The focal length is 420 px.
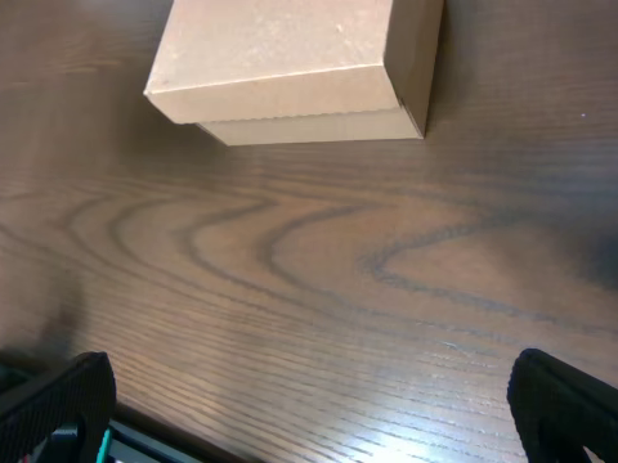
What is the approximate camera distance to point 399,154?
12.52 inches

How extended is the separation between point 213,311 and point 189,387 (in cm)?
6.5

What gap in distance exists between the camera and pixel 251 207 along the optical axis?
0.371m

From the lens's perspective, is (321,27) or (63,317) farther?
(63,317)

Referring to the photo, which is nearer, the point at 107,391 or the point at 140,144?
the point at 107,391

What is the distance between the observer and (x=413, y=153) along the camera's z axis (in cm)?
31.2

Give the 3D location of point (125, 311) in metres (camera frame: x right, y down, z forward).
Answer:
(-0.181, 0.079, 0.410)

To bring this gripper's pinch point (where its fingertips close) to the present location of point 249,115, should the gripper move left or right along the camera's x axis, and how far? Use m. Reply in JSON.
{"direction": "left", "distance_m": 0.044}

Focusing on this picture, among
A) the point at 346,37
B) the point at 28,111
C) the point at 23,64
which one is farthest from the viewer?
the point at 23,64

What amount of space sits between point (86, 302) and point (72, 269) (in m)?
0.053

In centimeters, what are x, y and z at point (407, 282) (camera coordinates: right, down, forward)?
(6.8, 3.5, 28.8)

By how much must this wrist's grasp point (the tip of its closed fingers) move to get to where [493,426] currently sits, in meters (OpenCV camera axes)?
(0.107, 0.079, 0.146)

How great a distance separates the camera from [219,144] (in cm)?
41.2

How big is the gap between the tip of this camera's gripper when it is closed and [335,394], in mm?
211

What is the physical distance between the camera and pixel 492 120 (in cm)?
29.2

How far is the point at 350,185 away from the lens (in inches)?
13.01

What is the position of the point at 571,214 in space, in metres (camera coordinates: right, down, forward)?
(0.160, -0.011, 0.253)

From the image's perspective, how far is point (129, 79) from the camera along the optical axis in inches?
20.56

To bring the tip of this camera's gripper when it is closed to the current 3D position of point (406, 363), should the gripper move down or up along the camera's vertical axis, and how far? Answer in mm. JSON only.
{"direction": "down", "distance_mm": 52}

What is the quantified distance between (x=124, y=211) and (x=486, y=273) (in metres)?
0.369

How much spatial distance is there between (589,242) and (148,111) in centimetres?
45.0

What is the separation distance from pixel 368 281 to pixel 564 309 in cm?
12.2

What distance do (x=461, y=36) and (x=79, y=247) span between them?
44.3 cm

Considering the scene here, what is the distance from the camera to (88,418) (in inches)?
3.38

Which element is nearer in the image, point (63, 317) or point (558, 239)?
point (558, 239)

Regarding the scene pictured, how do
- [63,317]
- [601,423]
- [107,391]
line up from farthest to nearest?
[63,317] > [107,391] > [601,423]

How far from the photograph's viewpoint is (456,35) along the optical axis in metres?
0.324
